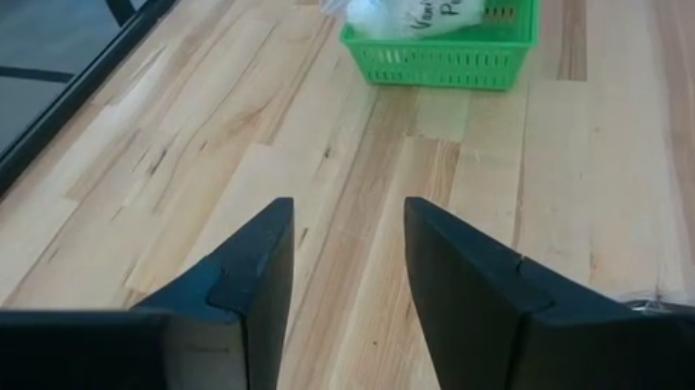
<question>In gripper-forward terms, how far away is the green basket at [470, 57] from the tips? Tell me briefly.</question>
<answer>Something like 264 millimetres.</answer>
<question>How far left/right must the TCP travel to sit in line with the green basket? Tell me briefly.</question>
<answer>It's 112 millimetres right.</answer>
